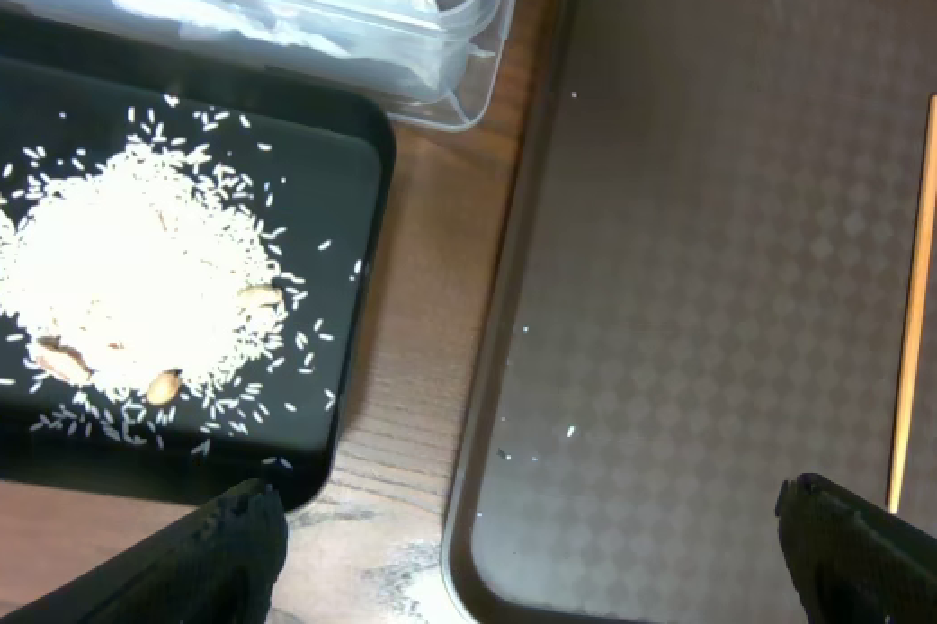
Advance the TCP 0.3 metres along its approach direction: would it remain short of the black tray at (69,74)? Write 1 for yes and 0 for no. 0
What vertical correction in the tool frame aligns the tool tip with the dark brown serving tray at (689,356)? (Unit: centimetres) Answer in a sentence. The TCP, moving up or down in the gripper's frame to center on the dark brown serving tray at (689,356), needs to go 9 centimetres down.
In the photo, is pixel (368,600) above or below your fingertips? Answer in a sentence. Pixel (368,600) appears below the fingertips in the photo.
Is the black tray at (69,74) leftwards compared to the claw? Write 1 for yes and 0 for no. 1
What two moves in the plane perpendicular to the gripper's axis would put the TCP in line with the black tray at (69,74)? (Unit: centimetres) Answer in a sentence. To center the black tray at (69,74) on the tool axis, the gripper moves 22 centimetres left and 5 centimetres up.
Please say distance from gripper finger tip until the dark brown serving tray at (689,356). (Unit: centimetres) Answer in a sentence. The separation between the fingertips and the dark brown serving tray at (689,356) measures 24 centimetres.
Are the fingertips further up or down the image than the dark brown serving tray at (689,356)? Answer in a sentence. In the image, the fingertips appear further down.
